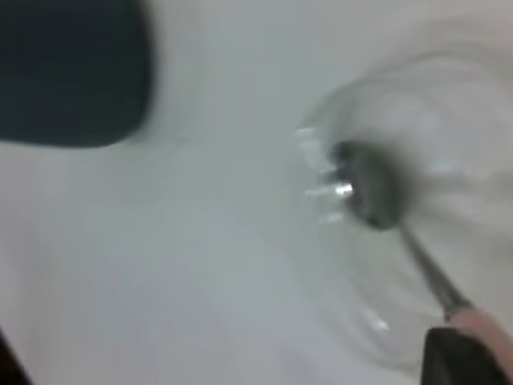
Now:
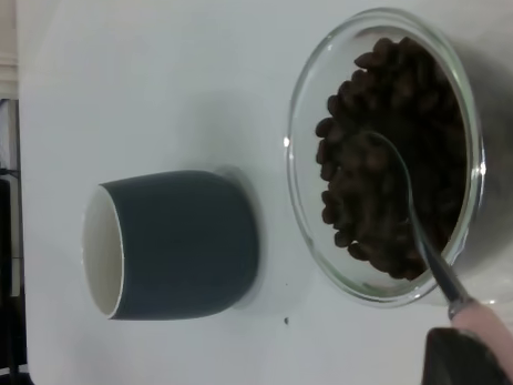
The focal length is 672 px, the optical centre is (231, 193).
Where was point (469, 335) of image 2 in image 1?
on the gripper
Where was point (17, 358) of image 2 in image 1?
out of view
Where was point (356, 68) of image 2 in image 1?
out of view
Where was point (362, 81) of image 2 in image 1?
out of view
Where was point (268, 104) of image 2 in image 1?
out of view
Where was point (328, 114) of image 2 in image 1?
out of view
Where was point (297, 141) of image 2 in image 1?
out of view
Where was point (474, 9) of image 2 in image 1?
out of view
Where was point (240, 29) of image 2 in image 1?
out of view
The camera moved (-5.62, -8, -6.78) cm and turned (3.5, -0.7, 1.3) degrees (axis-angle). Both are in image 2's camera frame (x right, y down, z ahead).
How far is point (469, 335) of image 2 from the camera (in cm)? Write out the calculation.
Match in image 1: it moves with the camera, so can't triangulate
Estimated depth ≈ 11.9 cm
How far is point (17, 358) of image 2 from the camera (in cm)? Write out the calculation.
Match in image 1: out of view, so can't triangulate
Estimated depth ≈ 194.5 cm
